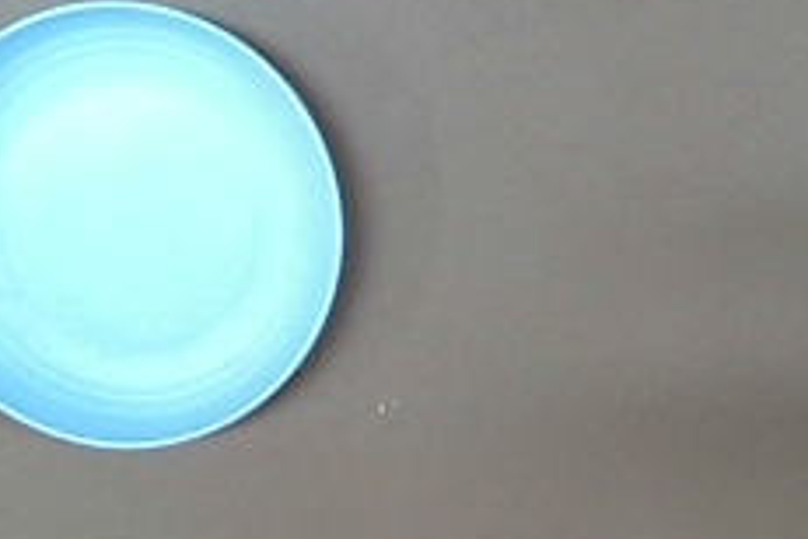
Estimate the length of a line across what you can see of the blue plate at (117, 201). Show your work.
Actual span ≈ 19.8 cm
Edges: (120, 1), (120, 446)
Span in the image = 446 − 1 = 445 px
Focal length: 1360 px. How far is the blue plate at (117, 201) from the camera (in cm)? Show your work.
Distance from the camera = focal length × actual span / span in the image = 1360 × 19.8 / 445 = 60.5 cm
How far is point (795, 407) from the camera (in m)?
0.627
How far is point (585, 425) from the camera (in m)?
0.630
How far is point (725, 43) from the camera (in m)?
0.604
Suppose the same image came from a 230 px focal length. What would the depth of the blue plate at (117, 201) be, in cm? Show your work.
Distance from the camera = focal length × actual span / span in the image = 230 × 19.8 / 445 = 10.2 cm
